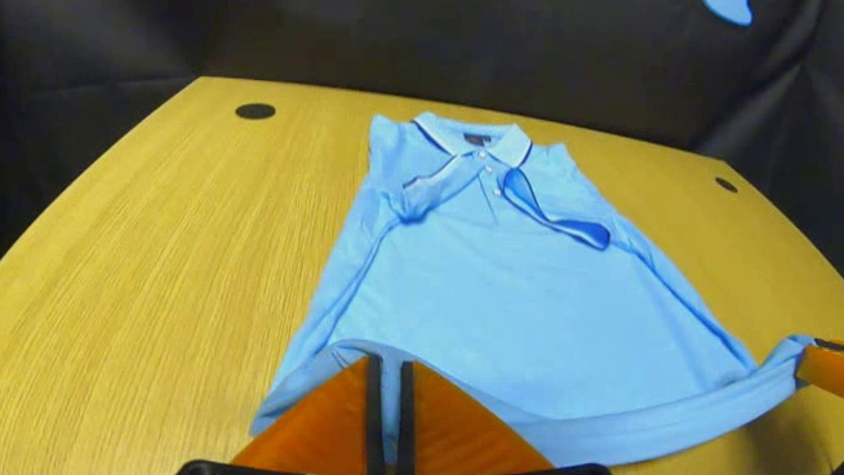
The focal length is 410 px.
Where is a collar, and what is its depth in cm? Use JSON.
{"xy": [447, 133], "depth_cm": 50.8}
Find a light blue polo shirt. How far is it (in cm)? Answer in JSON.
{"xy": [498, 282], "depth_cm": 30.6}
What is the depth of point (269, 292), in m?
0.260
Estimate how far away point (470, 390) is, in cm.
21.7
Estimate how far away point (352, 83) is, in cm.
60.1
